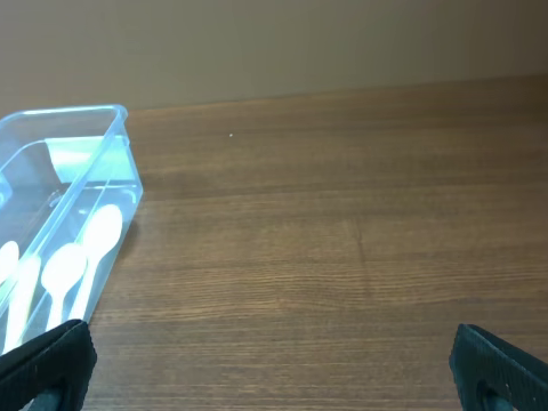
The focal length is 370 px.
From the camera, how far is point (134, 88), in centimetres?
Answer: About 56.0 centimetres.
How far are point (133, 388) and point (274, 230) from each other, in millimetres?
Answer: My estimate is 179 millimetres.
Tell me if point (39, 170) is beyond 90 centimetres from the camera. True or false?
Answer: false
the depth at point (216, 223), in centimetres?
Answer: Roughly 37.7 centimetres.
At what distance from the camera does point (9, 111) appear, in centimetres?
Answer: About 57.3 centimetres from the camera.
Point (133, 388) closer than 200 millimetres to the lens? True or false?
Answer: false
